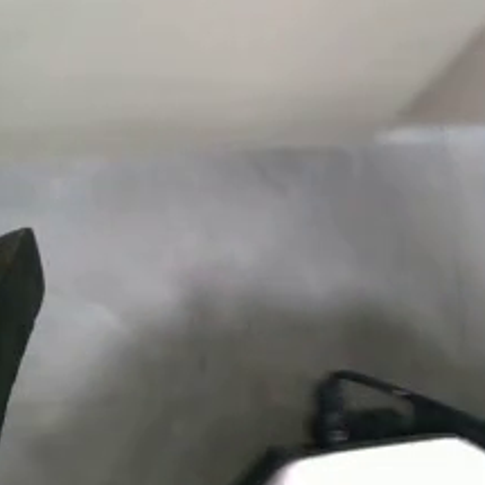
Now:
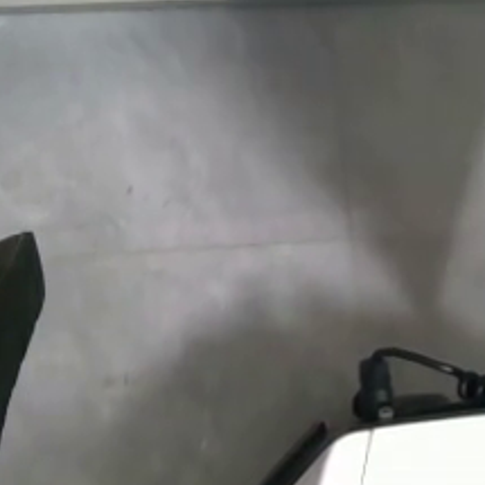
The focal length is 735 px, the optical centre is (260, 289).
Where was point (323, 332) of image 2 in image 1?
hidden
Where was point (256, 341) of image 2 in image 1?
hidden
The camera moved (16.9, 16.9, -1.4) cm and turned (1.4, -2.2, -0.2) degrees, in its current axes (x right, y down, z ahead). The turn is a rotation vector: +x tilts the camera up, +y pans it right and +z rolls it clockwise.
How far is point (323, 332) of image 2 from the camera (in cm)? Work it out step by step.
In image 1: hidden, so can't triangulate
Estimated depth ≈ 78.7 cm
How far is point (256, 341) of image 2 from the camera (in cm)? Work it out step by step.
In image 1: hidden, so can't triangulate
Estimated depth ≈ 78.0 cm
